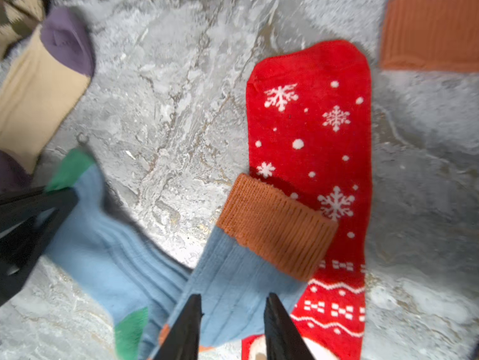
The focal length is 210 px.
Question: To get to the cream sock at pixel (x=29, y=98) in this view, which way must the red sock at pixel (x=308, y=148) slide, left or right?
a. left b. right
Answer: a.

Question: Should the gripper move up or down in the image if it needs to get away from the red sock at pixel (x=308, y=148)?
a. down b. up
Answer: a.

